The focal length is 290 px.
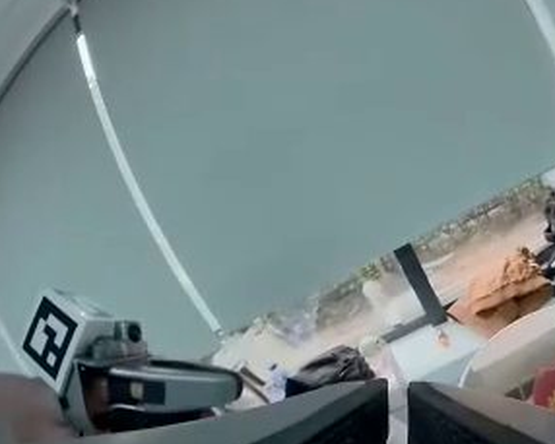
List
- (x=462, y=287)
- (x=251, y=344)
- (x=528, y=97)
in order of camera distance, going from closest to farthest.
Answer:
(x=528, y=97) → (x=462, y=287) → (x=251, y=344)

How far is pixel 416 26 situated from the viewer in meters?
0.869

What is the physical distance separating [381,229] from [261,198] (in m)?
0.451

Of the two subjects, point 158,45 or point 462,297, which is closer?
point 462,297

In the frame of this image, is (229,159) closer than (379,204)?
No

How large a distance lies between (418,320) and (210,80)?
1266 mm

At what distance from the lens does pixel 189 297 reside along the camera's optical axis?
1.269 m

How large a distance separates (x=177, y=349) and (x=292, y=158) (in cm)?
98.7

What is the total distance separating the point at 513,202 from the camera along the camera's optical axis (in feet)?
3.564

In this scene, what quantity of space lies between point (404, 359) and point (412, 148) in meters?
0.803

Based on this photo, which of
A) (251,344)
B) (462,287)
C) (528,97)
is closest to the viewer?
(528,97)

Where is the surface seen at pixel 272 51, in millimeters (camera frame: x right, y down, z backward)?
(-51, -613, -1031)

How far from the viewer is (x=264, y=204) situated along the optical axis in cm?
111.3

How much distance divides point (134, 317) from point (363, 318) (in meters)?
1.127

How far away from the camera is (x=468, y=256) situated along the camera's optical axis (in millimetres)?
1181

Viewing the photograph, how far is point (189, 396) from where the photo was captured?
0.740 feet

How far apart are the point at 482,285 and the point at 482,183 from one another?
0.397 m

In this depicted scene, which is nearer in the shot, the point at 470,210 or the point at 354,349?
the point at 470,210

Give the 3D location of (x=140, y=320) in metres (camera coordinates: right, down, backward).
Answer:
(-0.647, 0.433, -1.371)

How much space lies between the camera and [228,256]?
118.9 centimetres

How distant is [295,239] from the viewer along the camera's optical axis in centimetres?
109.7

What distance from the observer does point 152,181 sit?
1240 mm

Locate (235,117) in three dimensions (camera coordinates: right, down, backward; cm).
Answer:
(-16.4, -37.7, -110.1)
